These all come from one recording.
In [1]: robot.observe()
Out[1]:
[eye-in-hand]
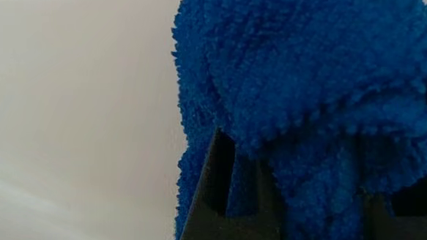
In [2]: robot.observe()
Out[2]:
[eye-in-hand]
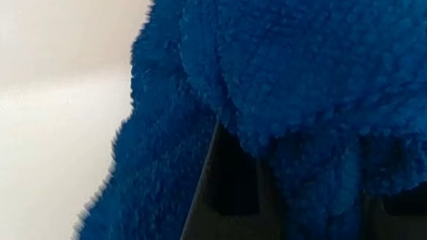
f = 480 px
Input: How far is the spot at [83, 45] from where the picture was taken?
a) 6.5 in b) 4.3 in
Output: a) 6.5 in
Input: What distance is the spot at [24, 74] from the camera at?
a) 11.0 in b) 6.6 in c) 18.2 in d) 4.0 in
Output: b) 6.6 in
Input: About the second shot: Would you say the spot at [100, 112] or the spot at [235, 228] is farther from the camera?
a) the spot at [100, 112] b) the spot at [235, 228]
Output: a) the spot at [100, 112]
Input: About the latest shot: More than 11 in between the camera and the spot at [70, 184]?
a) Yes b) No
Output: b) No
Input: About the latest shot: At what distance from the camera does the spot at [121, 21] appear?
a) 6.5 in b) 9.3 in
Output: a) 6.5 in
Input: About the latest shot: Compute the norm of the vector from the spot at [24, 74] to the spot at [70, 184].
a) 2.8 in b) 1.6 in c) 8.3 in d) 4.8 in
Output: b) 1.6 in
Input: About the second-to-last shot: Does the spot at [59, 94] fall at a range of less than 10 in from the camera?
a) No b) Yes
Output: b) Yes
